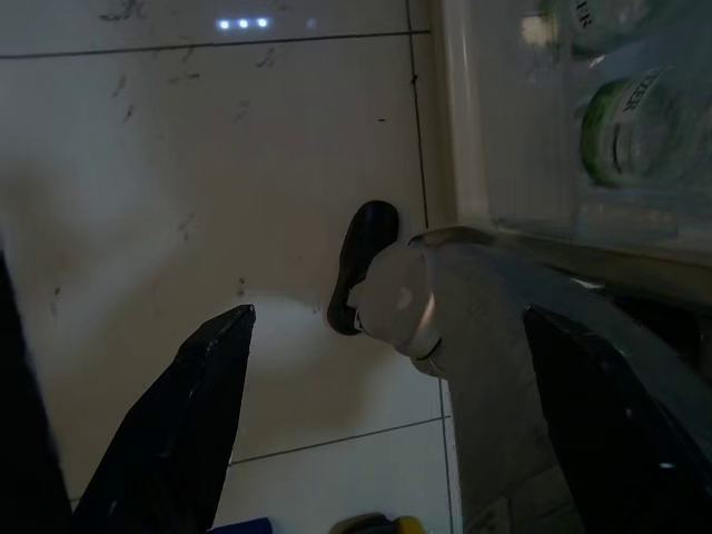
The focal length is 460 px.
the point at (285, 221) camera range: 59.2 cm
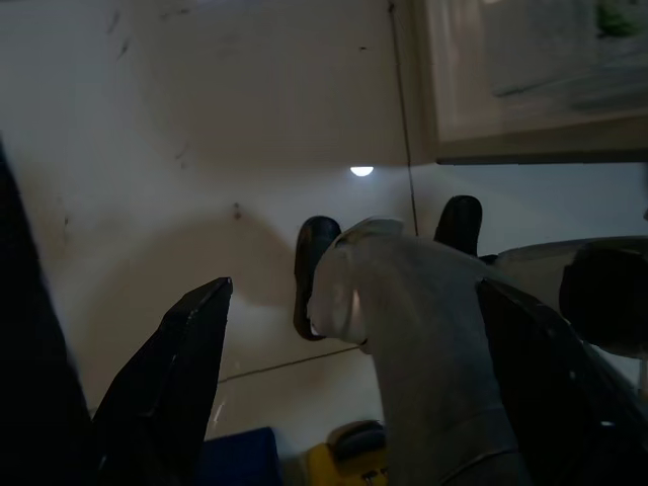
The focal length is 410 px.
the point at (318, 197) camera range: 59.9 cm
